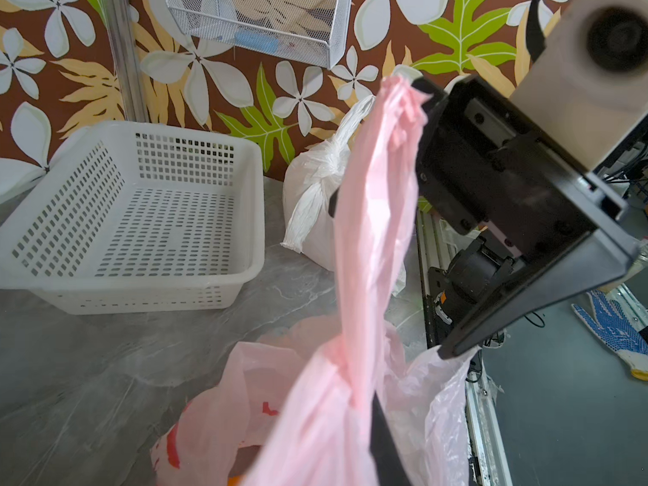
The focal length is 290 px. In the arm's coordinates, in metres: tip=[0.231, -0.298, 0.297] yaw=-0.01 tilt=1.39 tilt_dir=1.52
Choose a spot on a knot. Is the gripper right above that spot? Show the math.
Knot: at (328, 159)
Going straight down, the gripper lands at: (353, 394)
Offset right in the image ~ -0.016 m
Offset up in the image ~ 0.418 m
Image right, in the arm's axes = (cos(yaw), sin(yaw)) = (cos(-0.01), sin(-0.01)) = (1.000, -0.010)
Image up, in the arm's axes = (-sin(yaw), cos(yaw)) = (0.010, 1.000)
Move = offset right * image right + offset up * image up = -0.016 * (1.000, -0.010) + 0.418 * (0.010, 1.000) = (-0.012, 0.418) m
Goal = tip + move = (0.231, -0.298) + (-0.012, 0.418) = (0.219, 0.120) m
Distance to move = sqrt((-0.012)**2 + 0.418**2) = 0.418 m
Lined up (within 0.02 m)? 0.418 >= 0.02, so no
